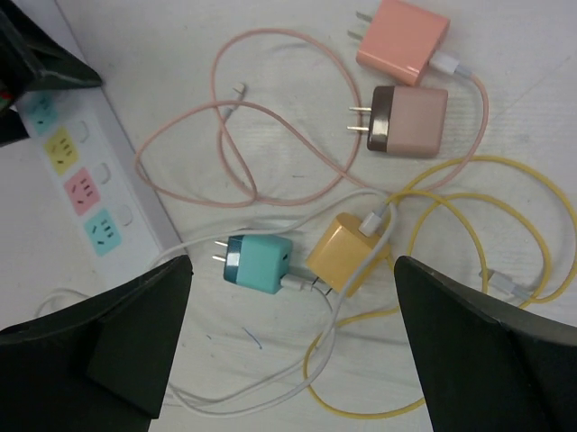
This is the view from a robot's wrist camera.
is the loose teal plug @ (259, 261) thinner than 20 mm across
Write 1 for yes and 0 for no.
0

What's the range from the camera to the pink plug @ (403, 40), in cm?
Roughly 20.9 cm.

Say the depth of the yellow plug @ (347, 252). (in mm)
235 mm.

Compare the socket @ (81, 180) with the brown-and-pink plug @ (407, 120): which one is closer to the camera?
Should be the brown-and-pink plug.

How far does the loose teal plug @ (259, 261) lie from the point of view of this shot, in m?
I'd say 0.263 m.

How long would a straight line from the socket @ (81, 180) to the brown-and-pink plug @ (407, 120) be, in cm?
approx 27.6 cm

